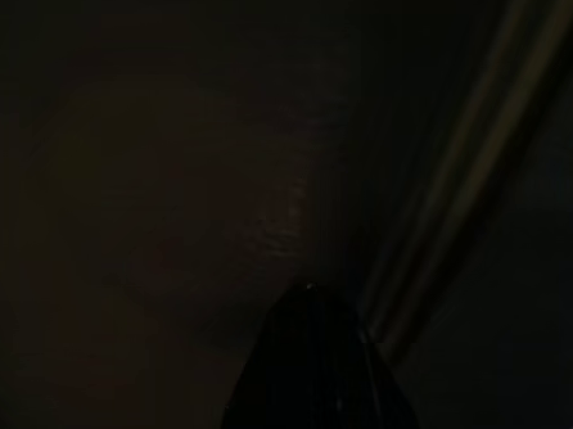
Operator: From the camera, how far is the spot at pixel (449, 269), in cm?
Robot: 9.4 cm
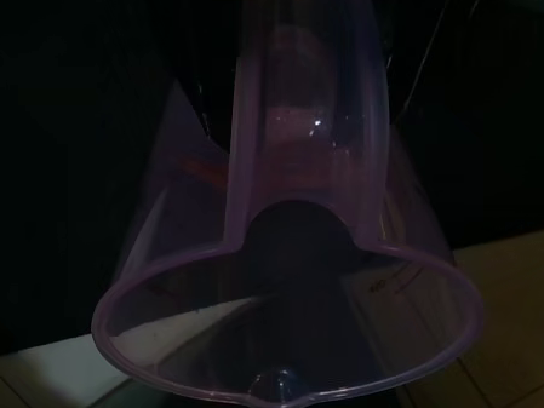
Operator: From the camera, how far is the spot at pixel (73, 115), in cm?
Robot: 58.7 cm
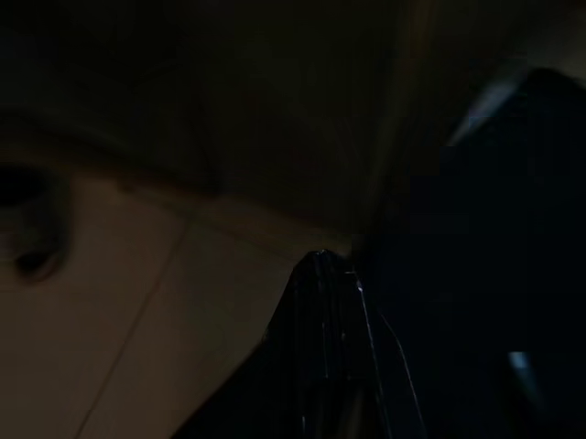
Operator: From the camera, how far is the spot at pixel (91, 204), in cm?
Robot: 87.9 cm
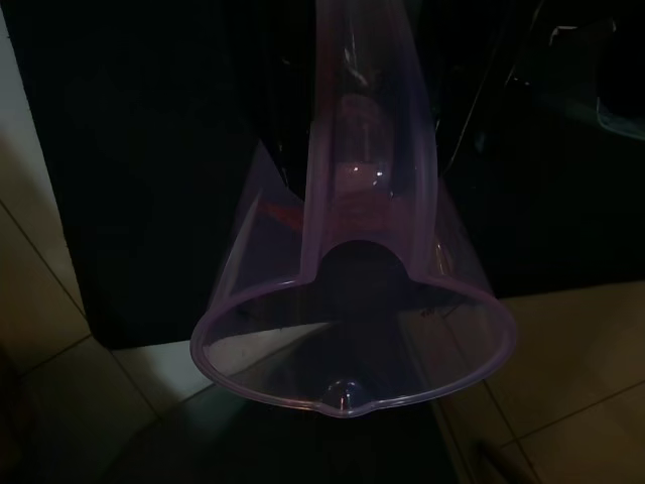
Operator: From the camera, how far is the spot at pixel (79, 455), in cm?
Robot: 83.6 cm
